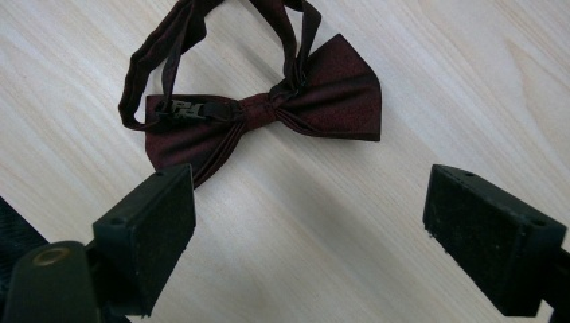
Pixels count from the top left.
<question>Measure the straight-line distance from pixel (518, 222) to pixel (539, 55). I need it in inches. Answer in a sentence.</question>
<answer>distance from pixel (518, 222) to pixel (539, 55) is roughly 5.8 inches</answer>
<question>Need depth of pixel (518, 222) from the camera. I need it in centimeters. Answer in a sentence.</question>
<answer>The camera is separated from pixel (518, 222) by 6.3 centimeters.</answer>
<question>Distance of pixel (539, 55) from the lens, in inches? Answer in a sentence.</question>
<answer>The camera is separated from pixel (539, 55) by 6.2 inches.</answer>
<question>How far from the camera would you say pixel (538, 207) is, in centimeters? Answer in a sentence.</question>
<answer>In camera coordinates, pixel (538, 207) has a depth of 16.1 centimeters.</answer>
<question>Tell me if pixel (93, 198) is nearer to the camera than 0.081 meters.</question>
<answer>No.</answer>
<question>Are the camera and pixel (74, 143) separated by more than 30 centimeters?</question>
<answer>No.</answer>
